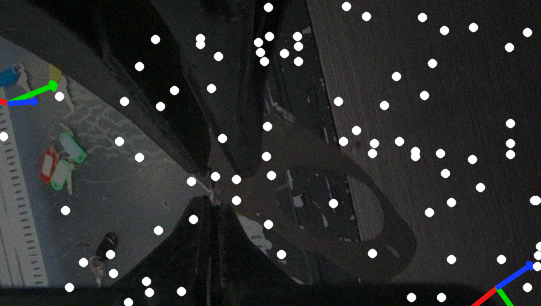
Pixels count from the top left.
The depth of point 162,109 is four inches.
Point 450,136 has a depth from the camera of seventeen inches.
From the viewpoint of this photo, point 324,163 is eighteen inches away.
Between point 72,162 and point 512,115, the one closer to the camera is point 512,115.
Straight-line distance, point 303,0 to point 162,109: fifteen inches.
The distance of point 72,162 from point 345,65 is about fifteen inches.
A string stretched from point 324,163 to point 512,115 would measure seven inches.
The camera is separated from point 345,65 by eighteen inches.
